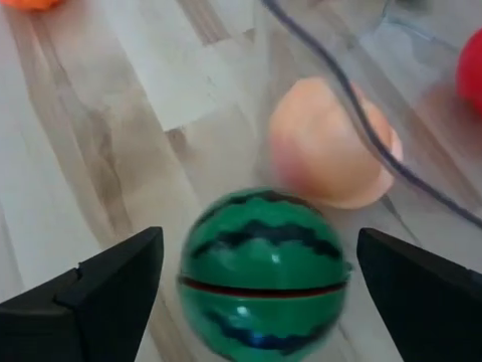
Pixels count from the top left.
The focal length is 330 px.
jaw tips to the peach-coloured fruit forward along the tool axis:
3 cm
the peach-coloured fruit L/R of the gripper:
right
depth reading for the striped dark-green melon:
10 cm
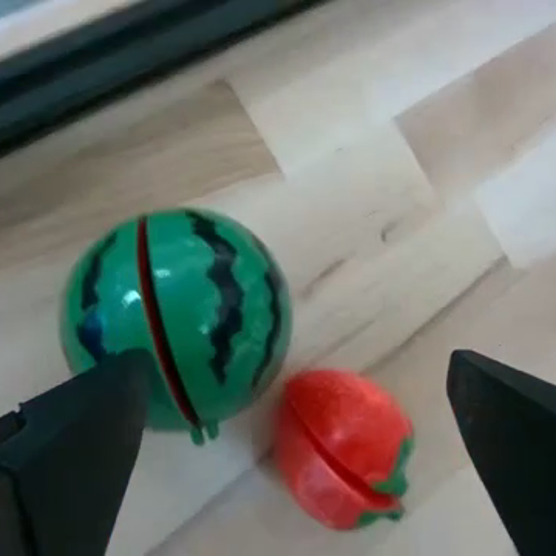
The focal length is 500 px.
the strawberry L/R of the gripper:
right
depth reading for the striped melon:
11 cm
